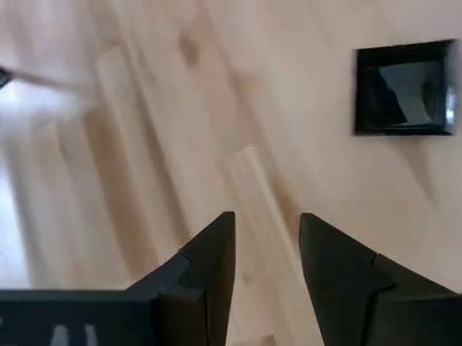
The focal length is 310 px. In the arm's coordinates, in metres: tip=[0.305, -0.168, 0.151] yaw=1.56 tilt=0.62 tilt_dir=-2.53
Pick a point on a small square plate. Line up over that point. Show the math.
Small square plate: at (407, 72)
Where the gripper would land: (330, 224)
Error right in the picture ≈ 0.061 m
Error up in the picture ≈ 0.106 m
Picture right, in the arm's axes = (cos(yaw), sin(yaw)) = (cos(1.56), sin(1.56)) = (0.011, 1.000)
Picture up, in the arm's axes = (-sin(yaw), cos(yaw)) = (-1.000, 0.011)
Move = error right * picture right + error up * picture up = 0.061 * (0.011, 1.000) + 0.106 * (-1.000, 0.011) = (-0.105, 0.062) m
Goal = tip + move = (0.305, -0.168) + (-0.105, 0.062) = (0.200, -0.106) m
Length of the move = sqrt((-0.105)^2 + 0.062^2) = 0.122 m
Lined up before moving (within 0.02 m)? 0.122 >= 0.02, so no
